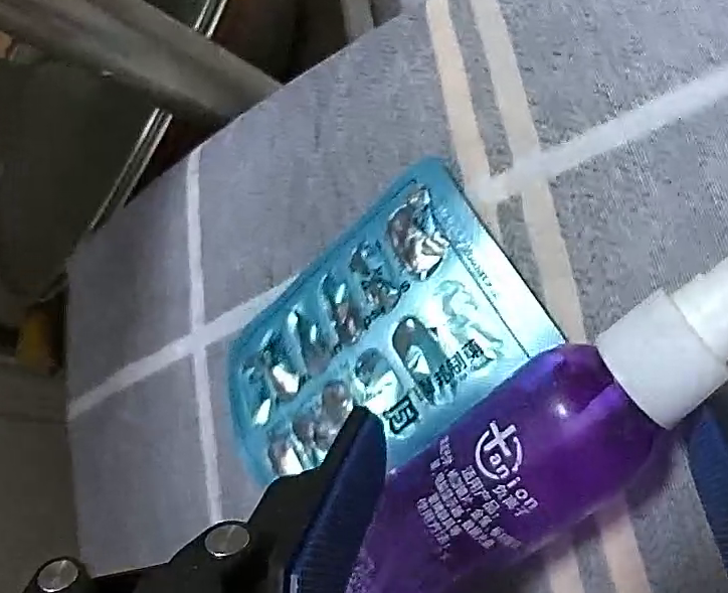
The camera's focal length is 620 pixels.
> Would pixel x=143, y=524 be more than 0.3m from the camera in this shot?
Nope.
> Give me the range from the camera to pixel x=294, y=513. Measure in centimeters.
9.1cm or so.
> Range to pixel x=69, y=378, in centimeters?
It's roughly 28.3cm from the lens.
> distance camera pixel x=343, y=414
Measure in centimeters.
15.5cm or so.
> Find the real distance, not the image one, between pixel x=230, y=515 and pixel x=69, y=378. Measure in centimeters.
I get 14.2cm.
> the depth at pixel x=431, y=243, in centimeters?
14.9cm from the camera.
